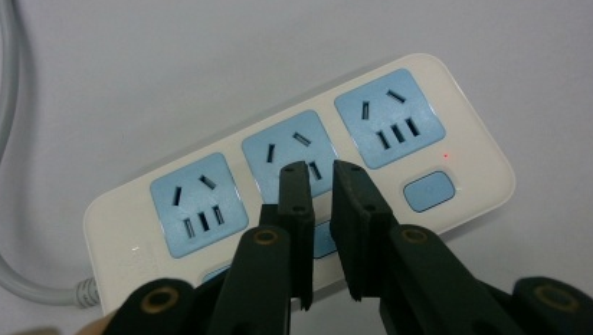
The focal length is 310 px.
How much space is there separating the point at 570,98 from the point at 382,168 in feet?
0.356

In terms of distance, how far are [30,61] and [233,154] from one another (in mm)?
162

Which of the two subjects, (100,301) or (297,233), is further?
(100,301)

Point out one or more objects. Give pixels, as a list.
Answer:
- cream power strip (284, 163)

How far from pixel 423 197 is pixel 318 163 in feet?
0.137

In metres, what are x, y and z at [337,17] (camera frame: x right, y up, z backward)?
(0.023, 0.084, -0.175)

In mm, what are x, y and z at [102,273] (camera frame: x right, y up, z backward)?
(-78, -43, -124)

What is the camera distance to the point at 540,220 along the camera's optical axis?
138 millimetres

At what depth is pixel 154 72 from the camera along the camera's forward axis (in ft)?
0.585

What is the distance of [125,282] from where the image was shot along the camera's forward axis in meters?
0.122

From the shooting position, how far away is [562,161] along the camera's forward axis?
0.470 ft

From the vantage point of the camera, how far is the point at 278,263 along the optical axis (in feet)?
0.203

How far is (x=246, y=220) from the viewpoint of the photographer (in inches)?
4.80

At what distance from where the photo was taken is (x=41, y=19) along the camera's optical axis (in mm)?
197

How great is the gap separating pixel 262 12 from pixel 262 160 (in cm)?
10.3

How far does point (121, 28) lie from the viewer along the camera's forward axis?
0.619ft

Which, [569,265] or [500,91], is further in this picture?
[500,91]
